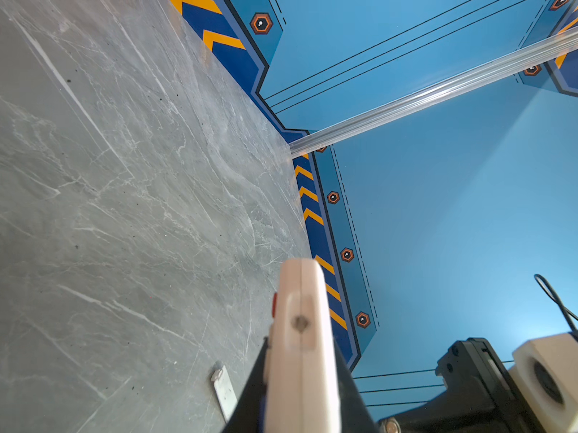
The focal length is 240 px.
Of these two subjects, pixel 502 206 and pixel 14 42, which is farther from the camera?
pixel 502 206

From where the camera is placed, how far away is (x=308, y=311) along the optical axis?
0.067 metres

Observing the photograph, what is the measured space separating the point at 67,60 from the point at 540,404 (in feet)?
1.405

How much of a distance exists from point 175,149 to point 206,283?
0.170 meters

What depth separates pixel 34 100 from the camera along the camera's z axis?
19.6cm

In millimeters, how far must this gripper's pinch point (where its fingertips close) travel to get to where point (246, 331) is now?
305

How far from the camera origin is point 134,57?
302 millimetres

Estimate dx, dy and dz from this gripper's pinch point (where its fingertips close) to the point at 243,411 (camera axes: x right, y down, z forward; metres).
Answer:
(-0.015, -0.002, -0.031)

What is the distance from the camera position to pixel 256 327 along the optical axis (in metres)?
0.398

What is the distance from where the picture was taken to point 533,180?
2.141 feet

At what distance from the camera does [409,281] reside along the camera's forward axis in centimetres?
73.7

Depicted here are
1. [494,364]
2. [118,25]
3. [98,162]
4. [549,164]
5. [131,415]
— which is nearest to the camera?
[494,364]

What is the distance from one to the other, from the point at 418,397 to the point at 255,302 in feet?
2.003

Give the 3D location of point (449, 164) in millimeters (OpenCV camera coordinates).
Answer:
(510, -154, 743)

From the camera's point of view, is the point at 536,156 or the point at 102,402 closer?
the point at 102,402

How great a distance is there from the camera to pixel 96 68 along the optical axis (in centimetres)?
25.1

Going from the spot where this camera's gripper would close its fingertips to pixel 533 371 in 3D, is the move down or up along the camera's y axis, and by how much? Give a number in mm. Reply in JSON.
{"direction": "down", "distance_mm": 32}

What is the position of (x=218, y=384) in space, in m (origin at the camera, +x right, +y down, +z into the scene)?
(-0.080, 0.179, 0.284)

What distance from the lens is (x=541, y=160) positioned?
653mm

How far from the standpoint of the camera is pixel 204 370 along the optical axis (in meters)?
0.283

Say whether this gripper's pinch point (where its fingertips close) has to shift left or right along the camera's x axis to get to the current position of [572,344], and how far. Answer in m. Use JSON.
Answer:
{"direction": "right", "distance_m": 0.139}

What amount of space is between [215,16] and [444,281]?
0.841m

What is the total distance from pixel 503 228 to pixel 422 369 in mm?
442

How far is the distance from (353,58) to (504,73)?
1.659ft

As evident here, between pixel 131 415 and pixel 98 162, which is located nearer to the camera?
pixel 131 415

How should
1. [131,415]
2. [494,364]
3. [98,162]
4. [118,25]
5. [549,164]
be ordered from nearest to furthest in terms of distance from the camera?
[494,364] → [131,415] → [98,162] → [118,25] → [549,164]

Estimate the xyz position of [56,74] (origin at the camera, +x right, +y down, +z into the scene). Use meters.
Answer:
(-0.199, -0.114, 0.215)
